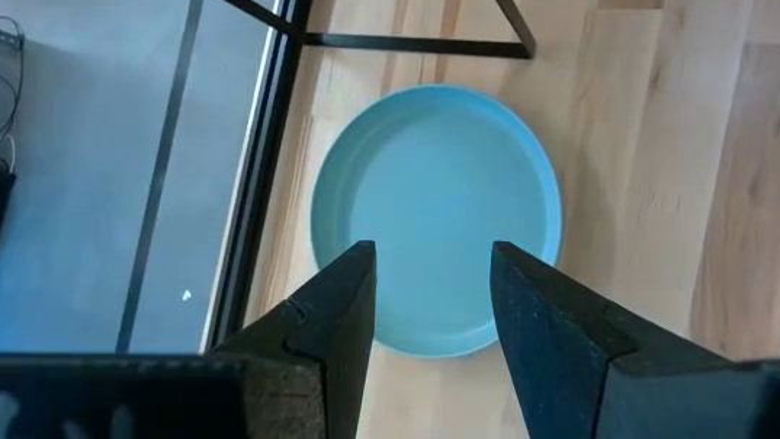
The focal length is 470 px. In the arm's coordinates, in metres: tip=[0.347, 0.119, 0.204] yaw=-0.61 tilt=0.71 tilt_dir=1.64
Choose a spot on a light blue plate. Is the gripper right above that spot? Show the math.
Light blue plate: pixel (429, 192)
Where the gripper would land: (578, 265)
Error right in the picture ≈ -0.098 m
Error up in the picture ≈ 0.053 m
Picture right, in the arm's axes = (cos(yaw), sin(yaw)) = (cos(-0.61), sin(-0.61)) = (0.820, -0.573)
Picture up, in the arm's axes = (-sin(yaw), cos(yaw)) = (0.573, 0.820)
Move = error right × picture right + error up × picture up = -0.098 × (0.820, -0.573) + 0.053 × (0.573, 0.820) = (-0.050, 0.100) m
Goal = tip + move = (0.347, 0.119) + (-0.050, 0.100) = (0.297, 0.219) m
Distance to move = √((-0.050)² + 0.100²) = 0.112 m
Lined up (within 0.02 m)? 0.112 ≥ 0.02, so no
